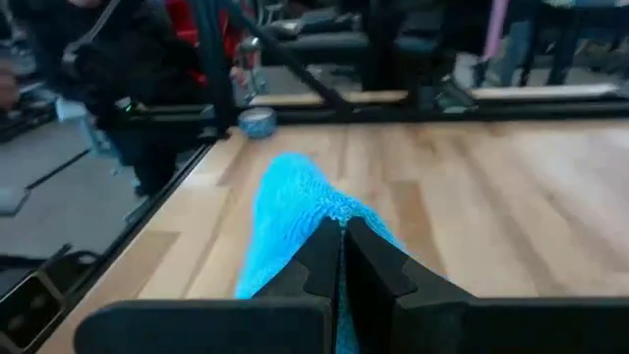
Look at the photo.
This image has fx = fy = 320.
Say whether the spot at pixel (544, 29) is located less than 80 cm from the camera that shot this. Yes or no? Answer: no
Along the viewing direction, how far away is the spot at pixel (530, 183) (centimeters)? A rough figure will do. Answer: It's 38 cm away.
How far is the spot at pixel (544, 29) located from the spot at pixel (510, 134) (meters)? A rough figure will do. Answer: 2.04 m
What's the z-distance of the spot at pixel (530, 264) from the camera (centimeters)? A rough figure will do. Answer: Estimated at 28 cm.
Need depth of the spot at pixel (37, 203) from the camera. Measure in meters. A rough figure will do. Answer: The spot at pixel (37, 203) sits about 1.87 m away.
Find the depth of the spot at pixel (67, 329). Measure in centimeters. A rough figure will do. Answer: 25 cm from the camera.
